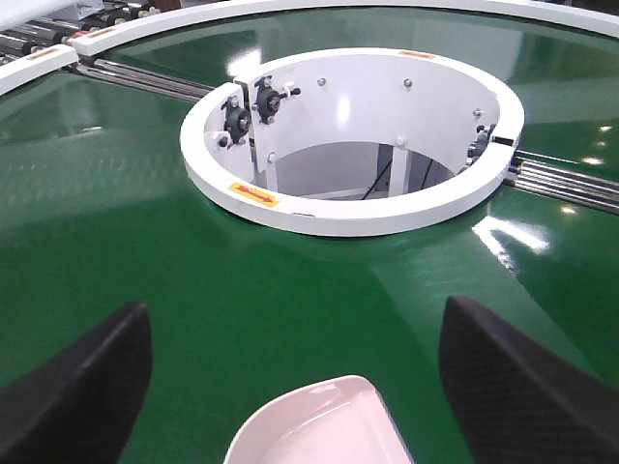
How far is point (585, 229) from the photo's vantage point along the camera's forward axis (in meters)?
0.636

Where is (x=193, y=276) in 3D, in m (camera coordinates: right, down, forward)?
(-0.130, 0.083, 0.601)

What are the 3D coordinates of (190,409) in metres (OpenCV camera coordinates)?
(-0.103, 0.190, 0.462)

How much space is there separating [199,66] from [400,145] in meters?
0.535

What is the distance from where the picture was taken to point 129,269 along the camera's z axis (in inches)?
24.30

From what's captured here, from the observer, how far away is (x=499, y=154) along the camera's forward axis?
0.720m

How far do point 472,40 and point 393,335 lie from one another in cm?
98.3

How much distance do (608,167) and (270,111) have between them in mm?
642

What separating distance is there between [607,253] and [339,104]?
68.5 cm

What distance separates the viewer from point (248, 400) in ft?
1.529

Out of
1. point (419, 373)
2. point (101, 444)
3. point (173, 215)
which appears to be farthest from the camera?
point (173, 215)

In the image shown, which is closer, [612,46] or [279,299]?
[279,299]

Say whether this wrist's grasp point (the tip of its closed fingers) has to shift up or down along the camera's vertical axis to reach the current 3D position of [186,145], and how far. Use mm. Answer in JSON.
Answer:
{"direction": "up", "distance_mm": 138}

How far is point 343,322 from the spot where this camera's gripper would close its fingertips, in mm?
427

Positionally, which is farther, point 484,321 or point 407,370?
point 407,370

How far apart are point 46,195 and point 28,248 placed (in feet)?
0.420

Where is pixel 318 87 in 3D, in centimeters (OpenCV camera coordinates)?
(4.9, -28.8, 111.2)

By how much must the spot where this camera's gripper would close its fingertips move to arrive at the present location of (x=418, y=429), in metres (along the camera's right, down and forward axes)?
(0.109, 0.168, 0.315)

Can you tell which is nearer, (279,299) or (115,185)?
(279,299)

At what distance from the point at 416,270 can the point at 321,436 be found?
0.241 m

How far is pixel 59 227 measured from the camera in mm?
690

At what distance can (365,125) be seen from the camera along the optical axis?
1161 mm

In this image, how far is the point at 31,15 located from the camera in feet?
4.924

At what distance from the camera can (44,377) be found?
82 mm

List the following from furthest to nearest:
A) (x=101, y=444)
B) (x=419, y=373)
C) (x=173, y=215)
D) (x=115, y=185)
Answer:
(x=115, y=185) > (x=173, y=215) > (x=419, y=373) > (x=101, y=444)

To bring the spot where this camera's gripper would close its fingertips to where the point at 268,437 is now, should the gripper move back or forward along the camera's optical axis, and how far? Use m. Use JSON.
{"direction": "forward", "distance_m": 0.294}

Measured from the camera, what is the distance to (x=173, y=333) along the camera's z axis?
0.534 meters
